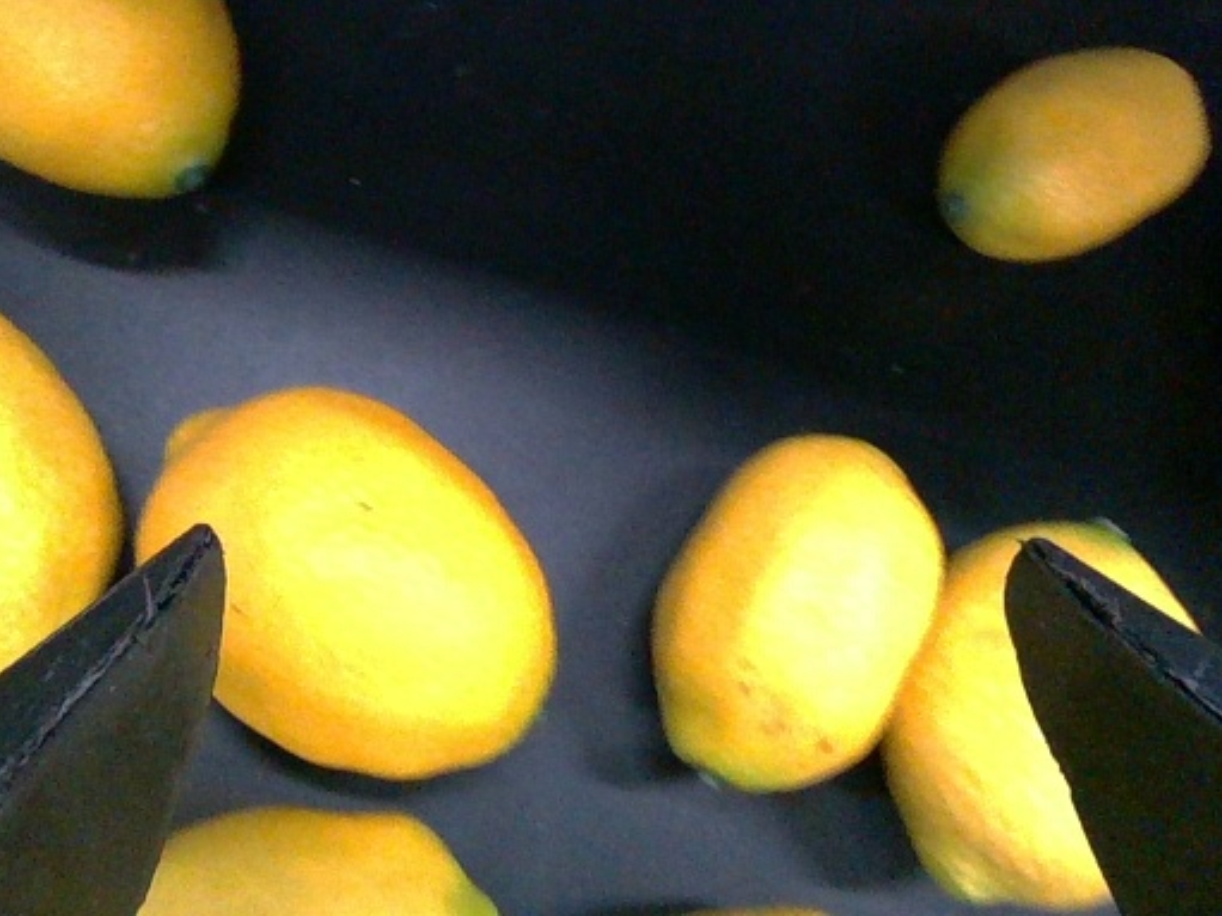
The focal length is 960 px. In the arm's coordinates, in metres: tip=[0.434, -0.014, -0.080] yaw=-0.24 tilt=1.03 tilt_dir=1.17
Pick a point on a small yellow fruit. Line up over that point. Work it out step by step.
Small yellow fruit: pixel (792, 611)
Spot straight below the gripper: (463, 678)
Error right in the image ≈ 0.066 m
Error up in the image ≈ 0.017 m
Image right, in the arm's axes = (cos(yaw), sin(yaw)) = (cos(-0.24), sin(-0.24)) = (0.971, -0.238)
Image up, in the arm's axes = (-sin(yaw), cos(yaw)) = (0.238, 0.971)
Move = error right * image right + error up * image up = 0.066 * (0.971, -0.238) + 0.017 * (0.238, 0.971) = (0.068, 0.001) m
Target = tip + move = (0.434, -0.014) + (0.068, 0.001) = (0.502, -0.013) m
Length of the move = sqrt(0.068^2 + 0.001^2) = 0.068 m
Lined up before moving (within 0.02 m)? 0.068 >= 0.02, so no
